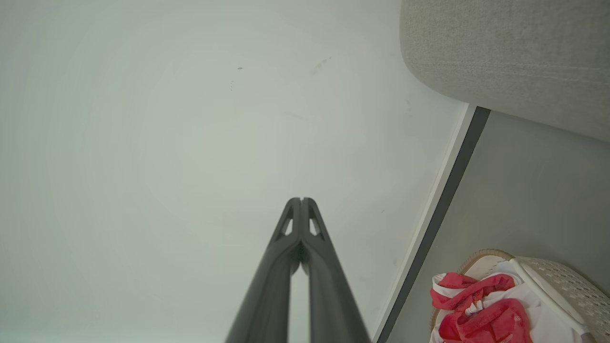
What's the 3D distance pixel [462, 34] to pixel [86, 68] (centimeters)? 65.5
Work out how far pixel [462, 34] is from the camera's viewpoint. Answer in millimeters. 220
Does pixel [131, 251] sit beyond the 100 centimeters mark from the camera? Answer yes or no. no
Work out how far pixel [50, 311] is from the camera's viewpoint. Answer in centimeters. 78.4
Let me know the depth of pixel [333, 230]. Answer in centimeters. 70.6
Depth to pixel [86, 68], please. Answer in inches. 17.9
